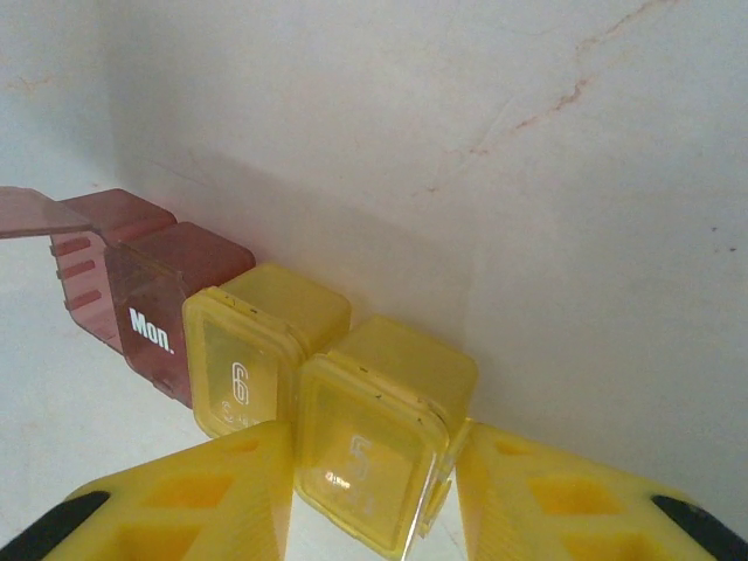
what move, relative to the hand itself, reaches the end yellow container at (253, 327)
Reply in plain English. 2.4 centimeters left, 2.5 centimeters up and 0.4 centimeters forward.
